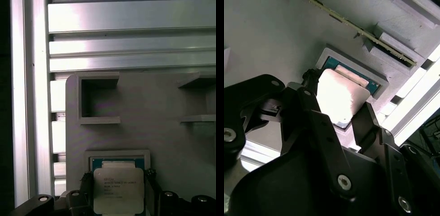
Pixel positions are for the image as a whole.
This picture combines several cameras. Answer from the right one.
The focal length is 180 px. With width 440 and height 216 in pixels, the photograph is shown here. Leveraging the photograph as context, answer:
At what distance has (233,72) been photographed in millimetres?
153

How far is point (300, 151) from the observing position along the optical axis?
7.9cm

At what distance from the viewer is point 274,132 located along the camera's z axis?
19.0cm

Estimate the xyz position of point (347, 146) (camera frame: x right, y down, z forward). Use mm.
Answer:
(17, 44, 202)

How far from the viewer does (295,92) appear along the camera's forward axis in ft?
0.368

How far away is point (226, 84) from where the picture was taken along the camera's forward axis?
0.523 feet

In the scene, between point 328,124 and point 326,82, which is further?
point 326,82

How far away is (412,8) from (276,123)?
15.4 centimetres

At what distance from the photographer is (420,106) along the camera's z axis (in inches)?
6.87

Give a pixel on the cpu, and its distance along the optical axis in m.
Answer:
(337, 97), 0.146 m

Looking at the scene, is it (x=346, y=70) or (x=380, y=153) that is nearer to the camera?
(x=380, y=153)

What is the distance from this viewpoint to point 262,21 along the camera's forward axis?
0.425 ft

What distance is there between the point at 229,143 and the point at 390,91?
0.439ft

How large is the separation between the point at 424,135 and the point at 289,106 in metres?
1.089

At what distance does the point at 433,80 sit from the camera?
0.522 feet

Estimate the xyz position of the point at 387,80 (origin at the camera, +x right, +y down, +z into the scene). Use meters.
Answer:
(0.048, -0.024, 0.153)

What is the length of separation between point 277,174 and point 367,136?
0.084 m

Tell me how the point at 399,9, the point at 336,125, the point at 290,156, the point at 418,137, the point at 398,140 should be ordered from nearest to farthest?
the point at 290,156 < the point at 399,9 < the point at 336,125 < the point at 398,140 < the point at 418,137
